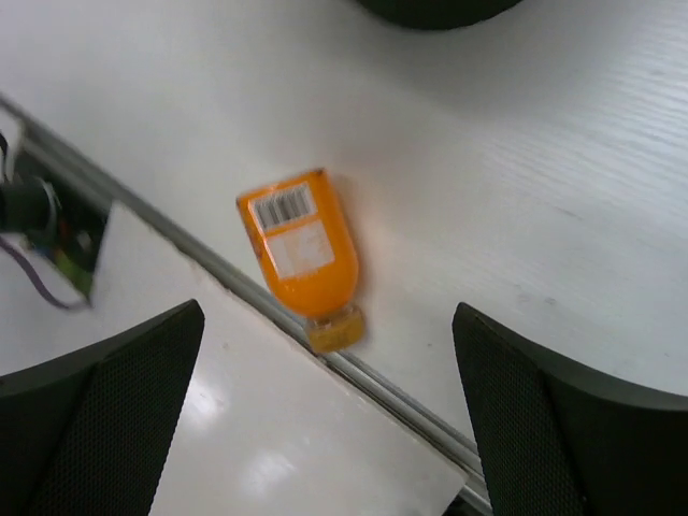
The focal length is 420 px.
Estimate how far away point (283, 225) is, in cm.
24.9
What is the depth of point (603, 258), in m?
0.229
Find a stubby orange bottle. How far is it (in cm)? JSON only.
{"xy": [295, 223], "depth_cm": 24.9}
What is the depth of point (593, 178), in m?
0.228
